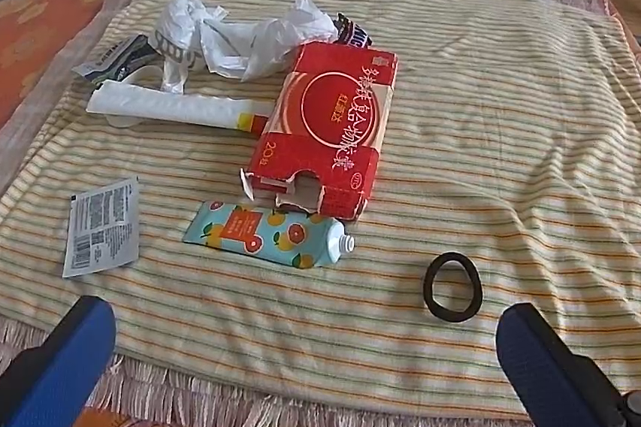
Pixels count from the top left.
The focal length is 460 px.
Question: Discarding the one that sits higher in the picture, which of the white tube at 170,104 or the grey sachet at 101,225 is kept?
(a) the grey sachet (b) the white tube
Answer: (a)

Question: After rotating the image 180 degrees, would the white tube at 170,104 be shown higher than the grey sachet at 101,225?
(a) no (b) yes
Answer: (a)

